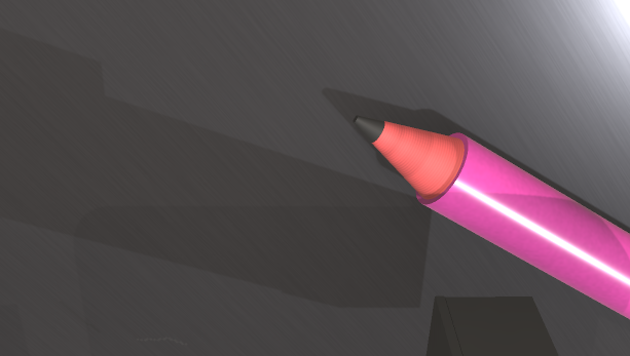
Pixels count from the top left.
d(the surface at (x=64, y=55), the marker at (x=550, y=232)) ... 72 millimeters
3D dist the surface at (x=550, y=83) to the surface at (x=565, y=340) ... 50 millimeters
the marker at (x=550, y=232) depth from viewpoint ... 114 millimeters
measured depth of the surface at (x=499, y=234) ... 114 millimeters
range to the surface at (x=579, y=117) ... 118 millimeters
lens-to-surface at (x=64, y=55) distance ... 109 millimeters
